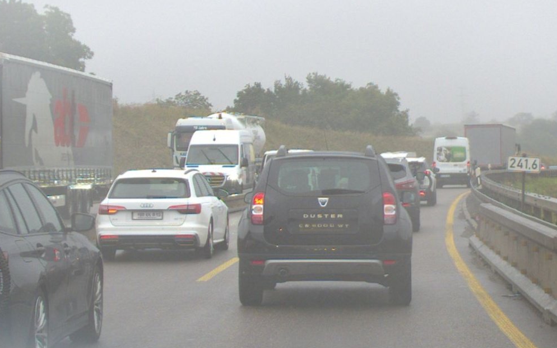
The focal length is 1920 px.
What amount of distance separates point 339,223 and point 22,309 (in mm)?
7767

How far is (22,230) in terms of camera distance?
11.3 meters

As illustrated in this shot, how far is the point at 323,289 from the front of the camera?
1907 centimetres

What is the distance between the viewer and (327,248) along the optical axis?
62.2 ft

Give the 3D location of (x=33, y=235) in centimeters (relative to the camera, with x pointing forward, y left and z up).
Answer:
(1112, 141, -35)

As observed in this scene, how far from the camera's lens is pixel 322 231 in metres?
18.9

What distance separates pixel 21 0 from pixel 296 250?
8.26m

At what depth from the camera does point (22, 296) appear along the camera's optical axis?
11.3 meters

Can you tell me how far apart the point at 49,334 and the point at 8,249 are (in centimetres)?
56

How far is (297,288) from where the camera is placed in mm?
19058

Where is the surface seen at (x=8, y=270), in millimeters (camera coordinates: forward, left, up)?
(11278, 1582, -562)

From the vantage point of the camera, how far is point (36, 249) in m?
11.3

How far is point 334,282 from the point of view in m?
19.0

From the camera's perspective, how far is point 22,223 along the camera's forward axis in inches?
443

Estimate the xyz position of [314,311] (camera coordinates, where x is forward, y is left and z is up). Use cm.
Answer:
(1906, -36, -136)
